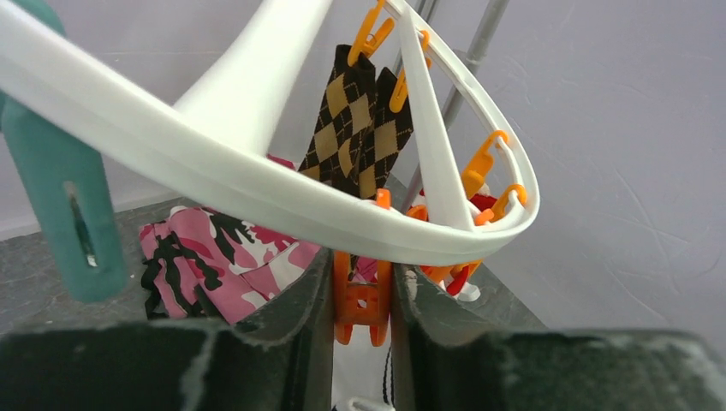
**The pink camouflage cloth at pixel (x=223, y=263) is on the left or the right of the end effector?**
Hmm, left.

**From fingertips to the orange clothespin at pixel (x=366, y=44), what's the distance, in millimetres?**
279 mm, roughly.

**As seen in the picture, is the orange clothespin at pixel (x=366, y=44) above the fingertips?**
Yes.

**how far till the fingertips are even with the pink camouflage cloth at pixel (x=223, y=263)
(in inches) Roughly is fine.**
About 7 in.

